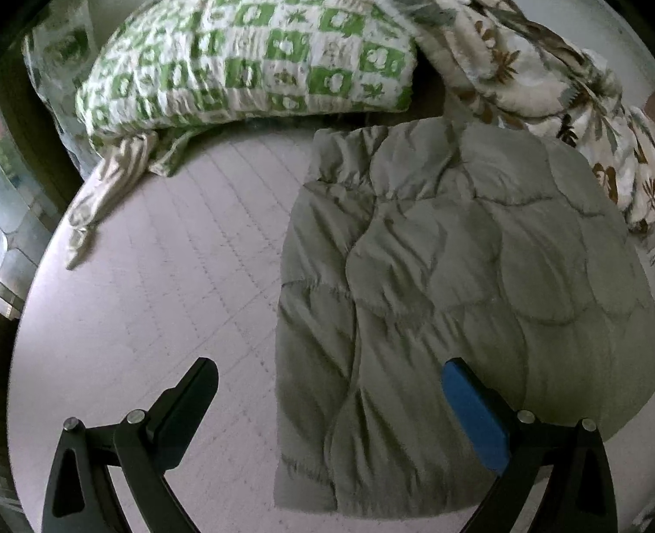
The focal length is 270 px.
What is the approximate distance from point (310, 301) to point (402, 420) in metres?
0.080

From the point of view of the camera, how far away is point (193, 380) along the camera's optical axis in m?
0.083

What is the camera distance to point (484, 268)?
0.451 ft

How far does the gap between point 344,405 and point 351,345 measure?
1.20 inches

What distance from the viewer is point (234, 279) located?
9.13 inches

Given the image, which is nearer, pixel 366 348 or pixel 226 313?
pixel 366 348

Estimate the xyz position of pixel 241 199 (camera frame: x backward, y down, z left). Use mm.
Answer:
(-281, -76, 97)

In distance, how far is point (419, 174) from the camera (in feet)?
0.597

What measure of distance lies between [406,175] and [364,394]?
0.153 metres

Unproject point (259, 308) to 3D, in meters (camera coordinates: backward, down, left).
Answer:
(-0.219, 0.035, 0.058)

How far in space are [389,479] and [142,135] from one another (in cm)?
45.3

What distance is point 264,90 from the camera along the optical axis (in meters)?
0.240

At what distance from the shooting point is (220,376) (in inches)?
7.28

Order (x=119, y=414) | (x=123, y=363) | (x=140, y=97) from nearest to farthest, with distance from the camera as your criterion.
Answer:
(x=119, y=414), (x=123, y=363), (x=140, y=97)

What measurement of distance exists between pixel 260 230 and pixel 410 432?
0.733 feet

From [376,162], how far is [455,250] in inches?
3.75

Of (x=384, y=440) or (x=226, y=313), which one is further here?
(x=226, y=313)

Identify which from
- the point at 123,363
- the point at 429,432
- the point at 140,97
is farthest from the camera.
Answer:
the point at 140,97

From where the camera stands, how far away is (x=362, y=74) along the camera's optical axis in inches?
8.50

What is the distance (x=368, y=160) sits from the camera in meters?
0.200

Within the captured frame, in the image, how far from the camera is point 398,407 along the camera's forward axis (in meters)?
0.109

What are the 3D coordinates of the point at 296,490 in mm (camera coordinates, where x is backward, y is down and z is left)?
(-99, 114, 16)

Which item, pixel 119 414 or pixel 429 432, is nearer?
pixel 429 432
